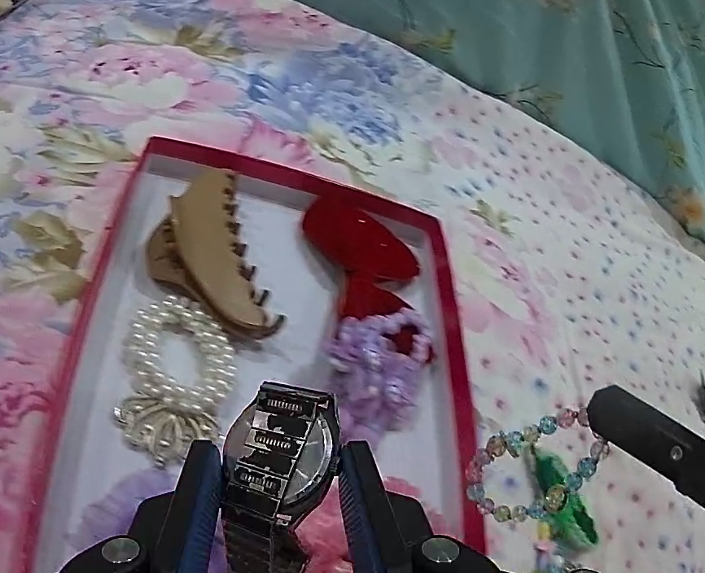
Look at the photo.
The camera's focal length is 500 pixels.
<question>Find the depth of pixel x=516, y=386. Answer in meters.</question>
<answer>0.346 m</answer>
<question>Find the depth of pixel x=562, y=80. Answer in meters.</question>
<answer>0.530 m</answer>
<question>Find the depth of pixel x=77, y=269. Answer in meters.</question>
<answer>0.243 m</answer>
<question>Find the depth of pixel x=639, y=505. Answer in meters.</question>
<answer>0.326 m</answer>
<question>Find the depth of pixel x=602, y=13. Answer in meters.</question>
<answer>0.461 m</answer>
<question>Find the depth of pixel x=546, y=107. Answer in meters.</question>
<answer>0.560 m</answer>
